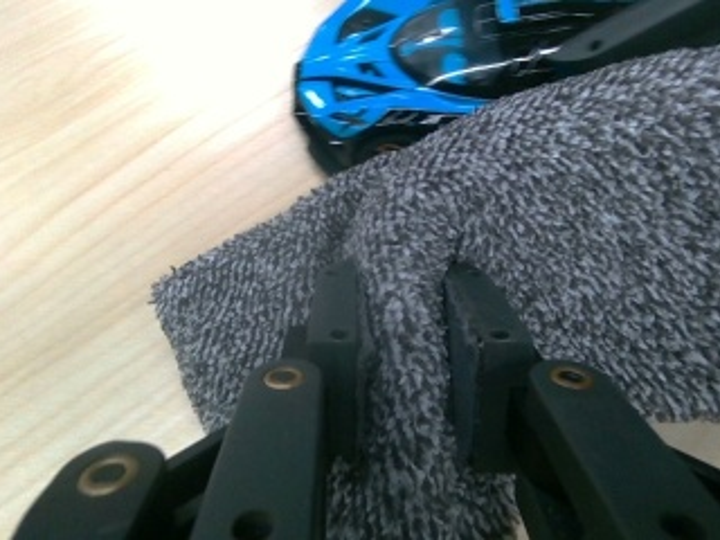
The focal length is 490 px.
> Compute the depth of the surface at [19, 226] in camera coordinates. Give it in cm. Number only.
15.4
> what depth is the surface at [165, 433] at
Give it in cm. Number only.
12.5
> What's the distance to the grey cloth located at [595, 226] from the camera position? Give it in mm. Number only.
85
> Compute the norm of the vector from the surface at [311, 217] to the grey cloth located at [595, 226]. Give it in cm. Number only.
5.3
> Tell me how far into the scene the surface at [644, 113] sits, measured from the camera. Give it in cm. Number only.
8.3
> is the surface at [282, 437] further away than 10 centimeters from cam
No.
